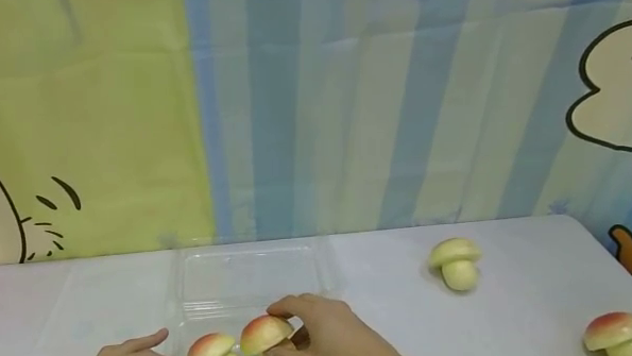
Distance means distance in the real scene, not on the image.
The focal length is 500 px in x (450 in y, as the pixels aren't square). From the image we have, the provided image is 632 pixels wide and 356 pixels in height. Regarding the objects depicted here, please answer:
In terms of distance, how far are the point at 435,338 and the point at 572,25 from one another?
0.441 metres

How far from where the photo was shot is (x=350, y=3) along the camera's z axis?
56.8 centimetres

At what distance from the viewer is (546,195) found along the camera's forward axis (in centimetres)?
83.6

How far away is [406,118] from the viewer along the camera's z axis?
681 millimetres

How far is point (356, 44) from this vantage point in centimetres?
59.8

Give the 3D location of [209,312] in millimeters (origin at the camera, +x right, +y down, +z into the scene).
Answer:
(-136, 192, 617)

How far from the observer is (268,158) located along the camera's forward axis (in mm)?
662

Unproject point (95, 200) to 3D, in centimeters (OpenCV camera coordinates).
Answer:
(-29.6, 3.0, 63.8)

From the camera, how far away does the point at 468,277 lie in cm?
68.9

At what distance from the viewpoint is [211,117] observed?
609 mm

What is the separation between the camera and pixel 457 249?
678 mm

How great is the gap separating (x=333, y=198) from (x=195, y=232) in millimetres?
210

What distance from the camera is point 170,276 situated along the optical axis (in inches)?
26.56

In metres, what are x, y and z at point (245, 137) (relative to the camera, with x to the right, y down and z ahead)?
(-0.088, -0.057, 0.635)

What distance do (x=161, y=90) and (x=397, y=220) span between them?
41.5 centimetres
